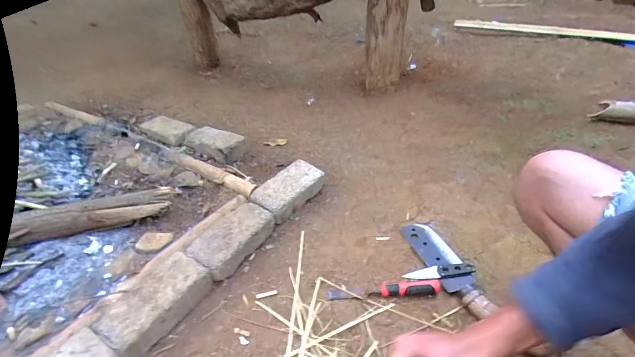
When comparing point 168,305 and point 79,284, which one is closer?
point 168,305

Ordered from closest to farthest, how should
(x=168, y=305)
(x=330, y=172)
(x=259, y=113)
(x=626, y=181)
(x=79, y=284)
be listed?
(x=626, y=181) < (x=168, y=305) < (x=79, y=284) < (x=330, y=172) < (x=259, y=113)

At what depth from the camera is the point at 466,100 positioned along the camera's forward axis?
1.426 metres

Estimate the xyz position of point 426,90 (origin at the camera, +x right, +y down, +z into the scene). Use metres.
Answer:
(0.495, -0.399, 1.460)

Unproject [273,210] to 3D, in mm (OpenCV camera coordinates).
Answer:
(-114, 83, 839)

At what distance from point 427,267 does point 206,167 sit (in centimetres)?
71.2

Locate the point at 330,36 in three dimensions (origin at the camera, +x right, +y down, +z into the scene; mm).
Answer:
(97, -1022, 2310)

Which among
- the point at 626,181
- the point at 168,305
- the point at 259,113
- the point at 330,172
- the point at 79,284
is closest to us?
the point at 626,181

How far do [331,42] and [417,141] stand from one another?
4.442ft

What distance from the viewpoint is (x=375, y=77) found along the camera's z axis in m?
1.423

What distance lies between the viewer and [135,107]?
5.531 ft

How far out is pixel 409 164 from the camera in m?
1.095

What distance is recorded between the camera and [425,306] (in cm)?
67.1

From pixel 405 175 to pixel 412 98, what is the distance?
0.507 metres

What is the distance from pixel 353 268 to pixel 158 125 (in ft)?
3.078

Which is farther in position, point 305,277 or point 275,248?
point 275,248

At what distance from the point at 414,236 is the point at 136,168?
0.892 m

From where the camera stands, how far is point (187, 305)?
66.4 cm

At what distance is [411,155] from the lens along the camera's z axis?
1.138 m

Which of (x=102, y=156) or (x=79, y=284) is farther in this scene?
(x=102, y=156)

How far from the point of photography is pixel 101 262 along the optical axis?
2.479ft

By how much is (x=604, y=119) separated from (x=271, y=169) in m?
1.224

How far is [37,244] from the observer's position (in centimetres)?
78.1
